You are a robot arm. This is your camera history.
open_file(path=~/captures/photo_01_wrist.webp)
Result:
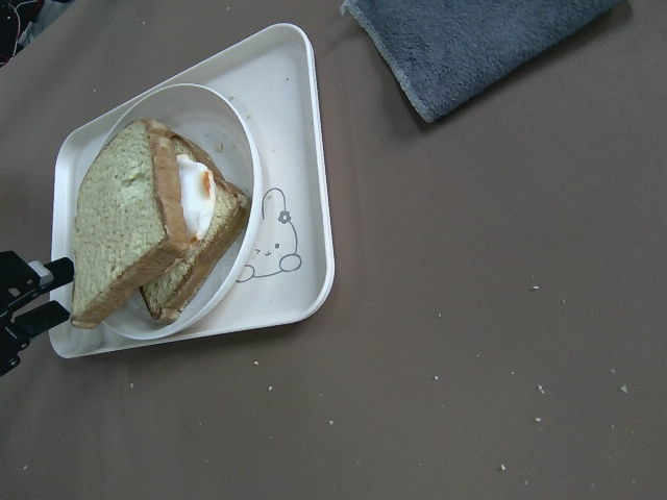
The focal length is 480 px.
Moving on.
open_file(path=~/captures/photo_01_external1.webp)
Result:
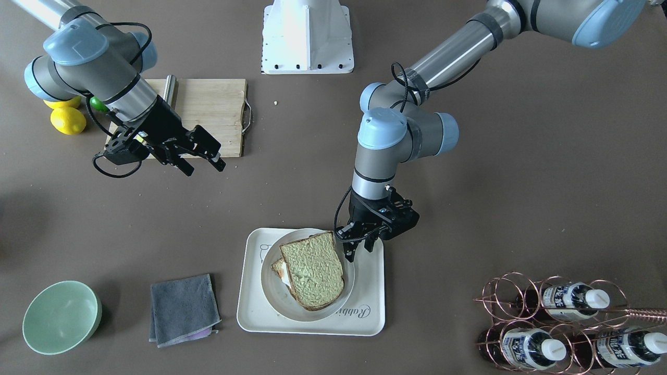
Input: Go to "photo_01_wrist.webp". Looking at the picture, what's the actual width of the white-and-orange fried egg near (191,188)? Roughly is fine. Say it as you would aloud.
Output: twenty-five millimetres
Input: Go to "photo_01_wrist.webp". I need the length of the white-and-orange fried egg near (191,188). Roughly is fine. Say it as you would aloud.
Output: fifty-seven millimetres
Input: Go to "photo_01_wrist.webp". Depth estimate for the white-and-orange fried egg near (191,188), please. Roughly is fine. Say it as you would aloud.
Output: three hundred forty-two millimetres
